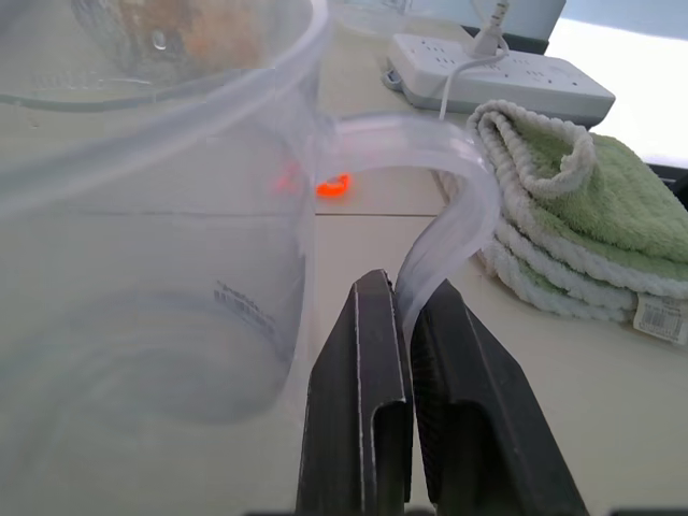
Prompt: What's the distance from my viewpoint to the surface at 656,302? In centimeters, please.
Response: Looks like 20.3 cm.

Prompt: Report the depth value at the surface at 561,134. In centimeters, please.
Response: Roughly 21.2 cm.

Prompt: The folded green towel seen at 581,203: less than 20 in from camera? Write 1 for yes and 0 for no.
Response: 1

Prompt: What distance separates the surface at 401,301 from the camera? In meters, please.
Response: I'd say 0.074 m.

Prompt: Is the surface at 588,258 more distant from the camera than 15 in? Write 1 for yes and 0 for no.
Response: 0

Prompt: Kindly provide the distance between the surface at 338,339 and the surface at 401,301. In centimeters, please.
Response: About 1.3 cm.

